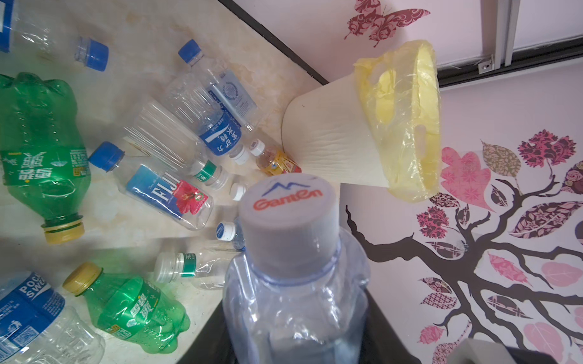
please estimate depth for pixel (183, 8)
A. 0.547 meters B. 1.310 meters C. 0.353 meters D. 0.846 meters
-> C. 0.353 meters
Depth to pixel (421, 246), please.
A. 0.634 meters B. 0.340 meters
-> A. 0.634 meters
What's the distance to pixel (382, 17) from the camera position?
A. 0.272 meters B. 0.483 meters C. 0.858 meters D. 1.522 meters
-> B. 0.483 meters
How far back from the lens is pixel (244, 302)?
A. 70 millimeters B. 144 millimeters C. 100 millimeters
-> A. 70 millimeters
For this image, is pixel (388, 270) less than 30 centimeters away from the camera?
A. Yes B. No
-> B. No
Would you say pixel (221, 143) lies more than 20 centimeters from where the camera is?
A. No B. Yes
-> B. Yes
